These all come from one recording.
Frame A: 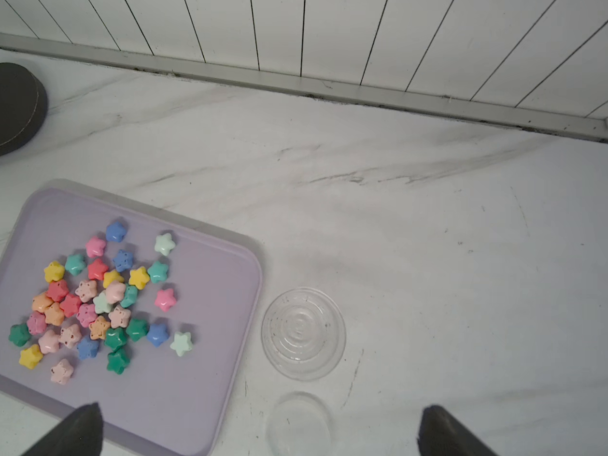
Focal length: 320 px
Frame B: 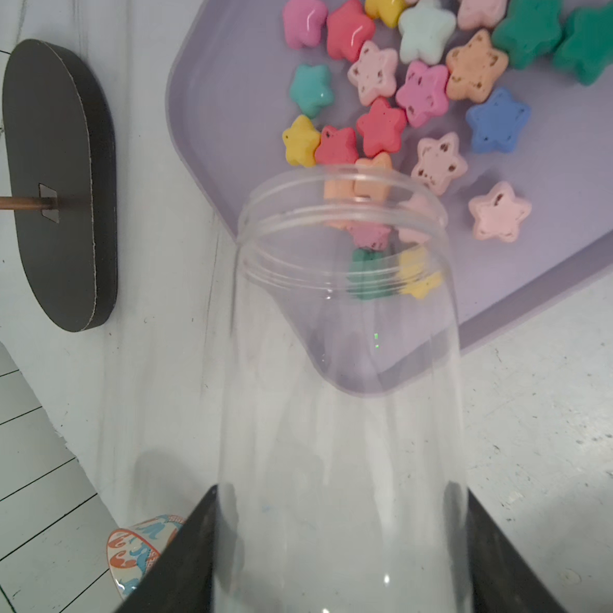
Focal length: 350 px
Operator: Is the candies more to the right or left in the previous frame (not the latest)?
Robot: Left.
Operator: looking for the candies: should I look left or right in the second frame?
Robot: Right.
